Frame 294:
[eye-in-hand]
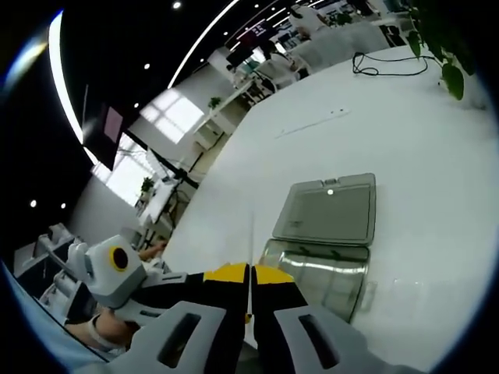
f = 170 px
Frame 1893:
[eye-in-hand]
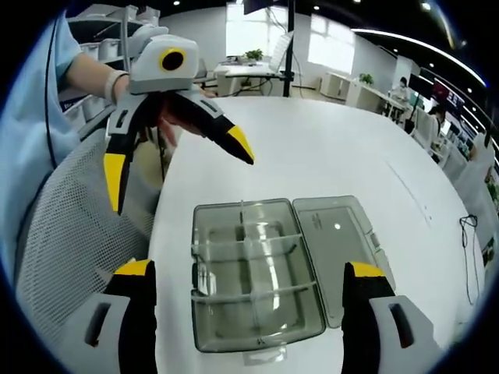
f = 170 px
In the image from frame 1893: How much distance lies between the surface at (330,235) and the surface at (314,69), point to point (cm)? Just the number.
516.0
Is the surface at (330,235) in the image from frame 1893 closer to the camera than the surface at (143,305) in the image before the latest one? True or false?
false
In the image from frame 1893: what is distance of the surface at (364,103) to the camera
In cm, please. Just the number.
257.2
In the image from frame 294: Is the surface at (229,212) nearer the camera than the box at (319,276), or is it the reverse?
box at (319,276)
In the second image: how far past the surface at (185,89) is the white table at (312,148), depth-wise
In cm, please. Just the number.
21.9
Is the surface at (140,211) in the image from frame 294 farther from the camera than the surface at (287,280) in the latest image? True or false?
true
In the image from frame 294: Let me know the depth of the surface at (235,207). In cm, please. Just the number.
47.9
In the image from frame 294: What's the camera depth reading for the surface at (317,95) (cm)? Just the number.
55.0
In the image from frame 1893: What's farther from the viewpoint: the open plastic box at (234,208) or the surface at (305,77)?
surface at (305,77)
